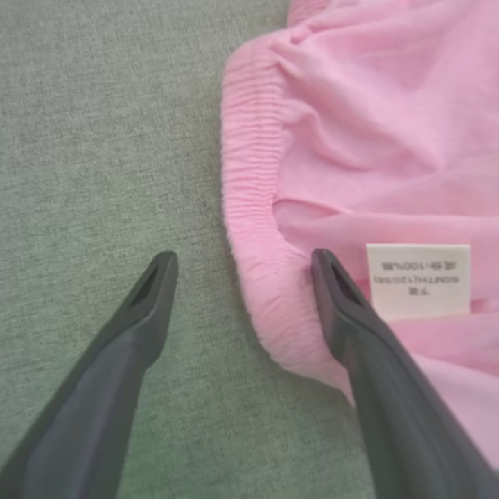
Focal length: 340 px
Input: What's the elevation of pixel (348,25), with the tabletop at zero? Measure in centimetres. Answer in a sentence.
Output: Its height is 2.5 centimetres.
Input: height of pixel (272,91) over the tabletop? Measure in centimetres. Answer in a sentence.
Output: Its height is 2.2 centimetres.
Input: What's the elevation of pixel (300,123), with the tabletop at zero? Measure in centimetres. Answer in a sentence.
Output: It's 1.7 centimetres up.
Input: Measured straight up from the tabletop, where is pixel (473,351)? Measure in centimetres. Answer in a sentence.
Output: It's 1.8 centimetres up.
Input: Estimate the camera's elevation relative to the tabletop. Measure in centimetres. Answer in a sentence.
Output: The camera is at 11.5 centimetres.
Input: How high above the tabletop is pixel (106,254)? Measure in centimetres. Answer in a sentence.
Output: Its height is 0.0 centimetres.
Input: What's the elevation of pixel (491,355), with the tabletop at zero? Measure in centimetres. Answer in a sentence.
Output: It's 1.9 centimetres up.
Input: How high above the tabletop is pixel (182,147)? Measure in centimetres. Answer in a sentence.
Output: Its height is 0.0 centimetres.
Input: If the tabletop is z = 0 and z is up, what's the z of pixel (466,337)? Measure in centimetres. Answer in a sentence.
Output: Its height is 1.8 centimetres.
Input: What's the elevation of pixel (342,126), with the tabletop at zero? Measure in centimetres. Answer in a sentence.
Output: It's 1.7 centimetres up.
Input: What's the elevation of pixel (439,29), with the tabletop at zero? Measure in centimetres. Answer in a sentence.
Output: Its height is 1.9 centimetres.
